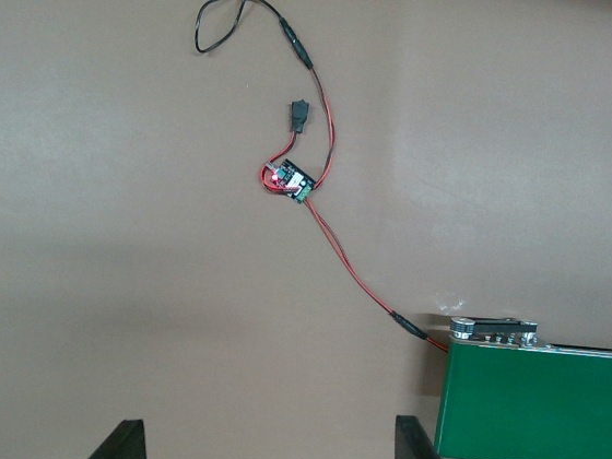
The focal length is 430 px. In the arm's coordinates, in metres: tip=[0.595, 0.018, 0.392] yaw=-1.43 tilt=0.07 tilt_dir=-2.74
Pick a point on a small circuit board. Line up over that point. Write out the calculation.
Small circuit board: at (290, 177)
Spot straight below the gripper: (286, 267)
Error right in the picture ≈ 0.008 m
Error up in the picture ≈ 0.116 m
Picture right, in the arm's axes = (cos(yaw), sin(yaw)) = (cos(-1.43), sin(-1.43)) = (0.140, -0.990)
Picture up, in the arm's axes = (-sin(yaw), cos(yaw)) = (0.990, 0.140)
Move = error right × picture right + error up × picture up = 0.008 × (0.140, -0.990) + 0.116 × (0.990, 0.140) = (0.116, 0.008) m
New position = tip + move = (0.595, 0.018) + (0.116, 0.008) = (0.711, 0.026) m
Distance to move = √(0.116² + 0.008²) = 0.116 m
Lined up already (within 0.02 m)? 0.116 ≥ 0.02, so no
